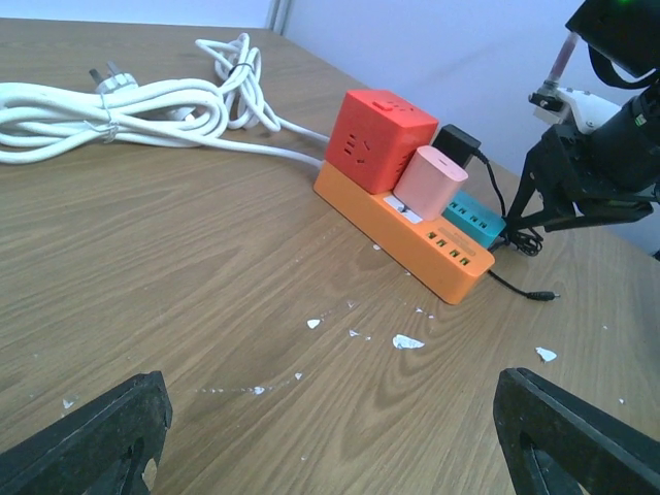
Vertical direction in the photo, the pink adapter at (428, 180) to the white plug: up.
If the robot picked up the white plug, it would carry it to the red socket cube at (380, 126) by moving it to the right in the frame.
Which way the pink adapter at (428, 180) moves to reach the white plug, left or right in the image: left.
If the robot picked up the white plug, it would carry it to the teal strip at (476, 218) by moving it to the right in the frame.
